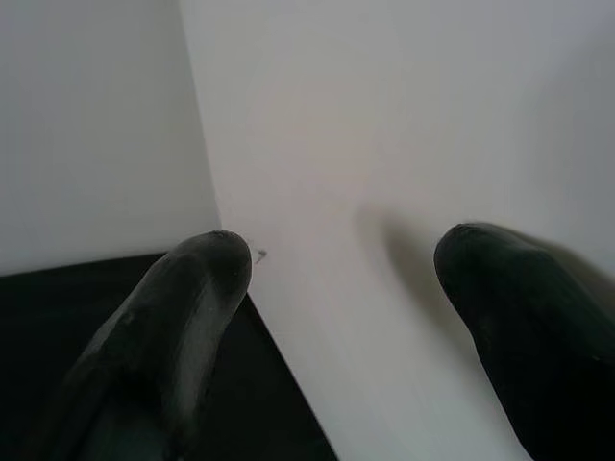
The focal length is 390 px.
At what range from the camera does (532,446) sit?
0.210 ft

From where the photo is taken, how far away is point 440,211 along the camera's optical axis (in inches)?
4.08

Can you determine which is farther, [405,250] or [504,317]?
[405,250]

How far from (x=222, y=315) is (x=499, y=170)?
0.069 metres

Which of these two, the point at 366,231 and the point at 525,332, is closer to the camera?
the point at 525,332

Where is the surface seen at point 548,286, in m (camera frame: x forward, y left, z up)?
(0.066, -0.040, -0.010)

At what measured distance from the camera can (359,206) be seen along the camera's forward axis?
5.49 inches

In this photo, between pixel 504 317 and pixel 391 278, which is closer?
pixel 504 317

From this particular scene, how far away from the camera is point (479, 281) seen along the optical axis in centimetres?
7.8

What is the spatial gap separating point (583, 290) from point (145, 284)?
7.5 centimetres

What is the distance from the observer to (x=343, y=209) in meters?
0.152

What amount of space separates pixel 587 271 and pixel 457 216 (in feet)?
0.109

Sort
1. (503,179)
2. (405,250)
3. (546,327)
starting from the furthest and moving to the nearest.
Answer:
(405,250)
(503,179)
(546,327)

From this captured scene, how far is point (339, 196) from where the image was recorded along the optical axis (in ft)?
0.502

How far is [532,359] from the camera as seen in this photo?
0.213 feet

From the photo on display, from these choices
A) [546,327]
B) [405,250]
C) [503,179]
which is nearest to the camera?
[546,327]

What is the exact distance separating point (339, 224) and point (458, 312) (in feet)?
0.250

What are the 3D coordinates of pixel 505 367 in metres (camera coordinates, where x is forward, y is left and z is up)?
(0.070, -0.035, -0.026)

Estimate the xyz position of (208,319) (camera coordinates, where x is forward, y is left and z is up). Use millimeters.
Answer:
(71, 20, -17)

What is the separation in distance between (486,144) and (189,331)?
2.91 inches

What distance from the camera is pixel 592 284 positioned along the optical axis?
0.071m

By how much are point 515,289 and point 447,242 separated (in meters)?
0.023

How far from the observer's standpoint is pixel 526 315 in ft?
0.219
